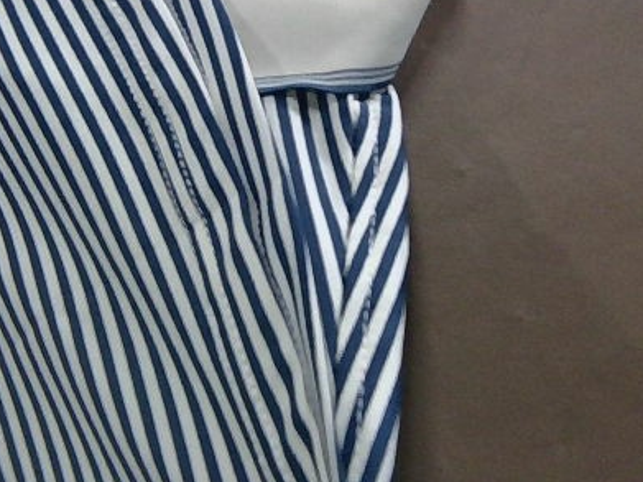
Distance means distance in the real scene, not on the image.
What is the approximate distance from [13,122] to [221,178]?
64mm

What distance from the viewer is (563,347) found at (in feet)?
0.639

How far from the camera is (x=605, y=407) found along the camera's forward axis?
0.631 ft

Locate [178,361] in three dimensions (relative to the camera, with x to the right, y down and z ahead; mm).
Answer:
(-38, 32, 204)

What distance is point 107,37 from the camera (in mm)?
204

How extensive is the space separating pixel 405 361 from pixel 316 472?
0.036 meters

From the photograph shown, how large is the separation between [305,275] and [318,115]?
4.4cm

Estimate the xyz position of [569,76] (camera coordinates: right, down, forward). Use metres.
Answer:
(0.064, -0.042, 0.197)

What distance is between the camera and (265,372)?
0.197 metres

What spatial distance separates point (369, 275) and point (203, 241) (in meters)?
0.045

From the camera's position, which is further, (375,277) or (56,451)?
(56,451)

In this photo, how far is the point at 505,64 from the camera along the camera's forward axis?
20.0 cm

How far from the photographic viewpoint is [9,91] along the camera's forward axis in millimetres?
209

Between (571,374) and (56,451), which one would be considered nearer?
(571,374)

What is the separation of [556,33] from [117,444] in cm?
16.0

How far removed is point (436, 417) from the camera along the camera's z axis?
199 millimetres

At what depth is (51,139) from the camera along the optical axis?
0.206 m

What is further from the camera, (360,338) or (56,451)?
(56,451)

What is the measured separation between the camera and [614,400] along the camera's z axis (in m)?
0.192

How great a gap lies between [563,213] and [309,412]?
0.081m

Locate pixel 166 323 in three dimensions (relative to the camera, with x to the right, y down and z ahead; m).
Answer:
(-0.041, 0.022, 0.204)
